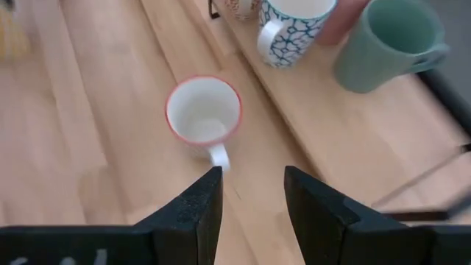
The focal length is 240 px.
Query: Which way should the end effector shift to line up with the green mug located at (375, 52), left or right?
Result: Right.
Query: How much up-down offset separates the green mug located at (375, 52) from the TCP's approach line in the tool frame? Roughly is fine.
Result: 5 cm up.
